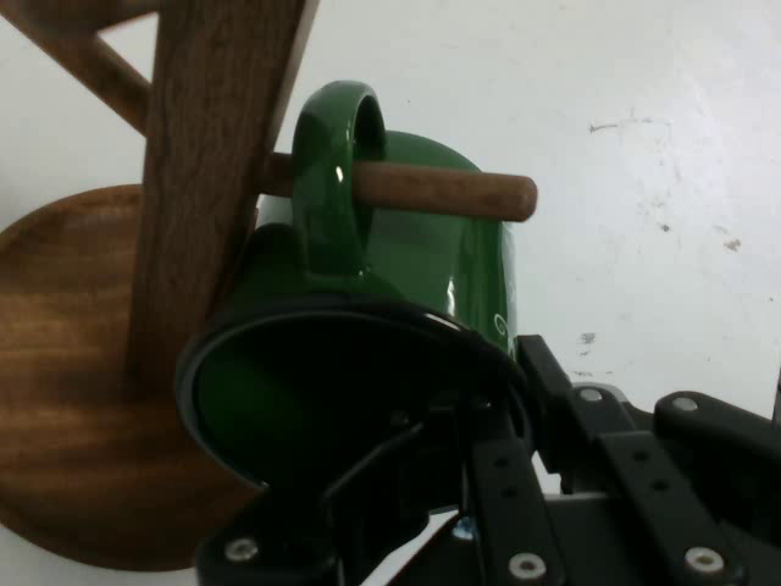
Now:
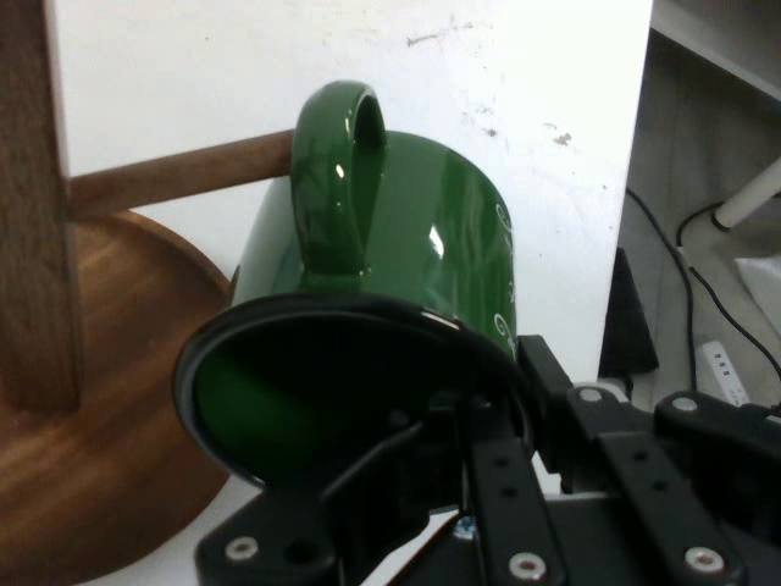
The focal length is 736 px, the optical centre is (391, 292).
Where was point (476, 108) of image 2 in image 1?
[651, 201]
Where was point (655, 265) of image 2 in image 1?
hidden
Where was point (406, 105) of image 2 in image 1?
[586, 189]
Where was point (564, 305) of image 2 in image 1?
hidden
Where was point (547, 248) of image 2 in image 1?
[713, 352]
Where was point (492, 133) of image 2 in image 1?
[665, 229]
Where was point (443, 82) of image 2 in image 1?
[621, 171]
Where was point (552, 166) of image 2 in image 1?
[721, 270]
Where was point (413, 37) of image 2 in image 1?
[595, 124]
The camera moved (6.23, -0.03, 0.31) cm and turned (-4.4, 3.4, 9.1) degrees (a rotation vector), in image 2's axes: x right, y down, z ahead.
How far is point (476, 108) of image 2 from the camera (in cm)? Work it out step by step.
In image 1: (651, 201)
Lens distortion: small
Corrected for the turn = (651, 201) rotated by (4.4, -3.4, -9.1) degrees = (584, 109)
Disparity in x = 584 − 476 = 108 px
Pixels from centre = 584 − 391 = 193 px
Depth = (focal length × move right − pixels from centre × move ahead) / disparity = (736 × 6.23 − 193 × 0.31) / 108 = (4585.28 − 59.83) / 108 = 4525.45 / 108 = 41.9 cm
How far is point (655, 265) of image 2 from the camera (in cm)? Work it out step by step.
In image 1: hidden, so can't triangulate
Depth ≈ 119.0 cm
